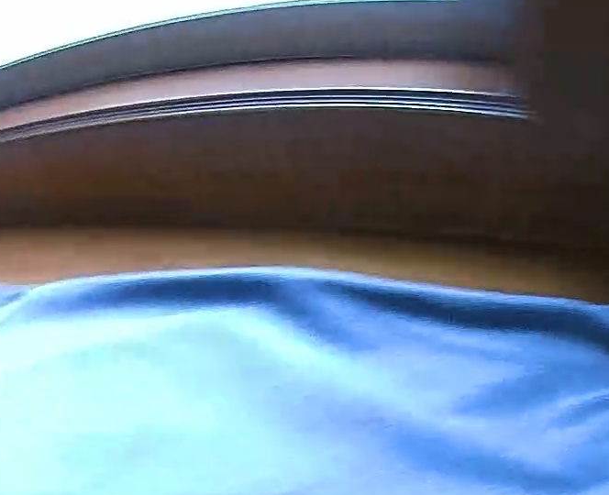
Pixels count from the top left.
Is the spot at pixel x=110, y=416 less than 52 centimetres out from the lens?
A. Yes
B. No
A. Yes
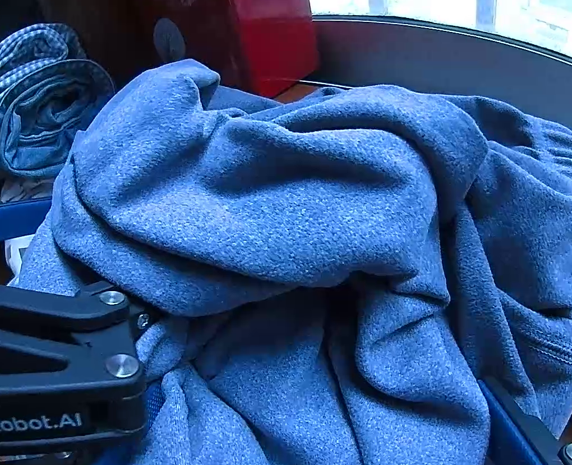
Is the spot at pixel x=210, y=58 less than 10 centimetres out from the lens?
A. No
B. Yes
A. No
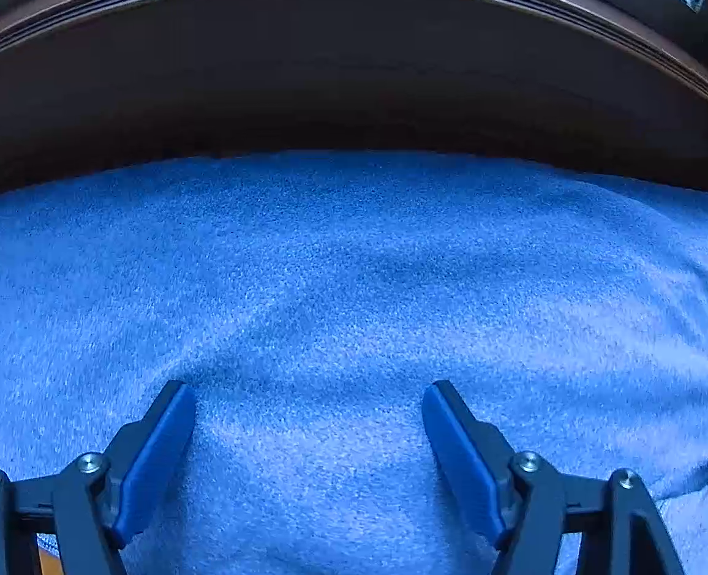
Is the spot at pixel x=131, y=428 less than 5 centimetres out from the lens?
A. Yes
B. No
B. No
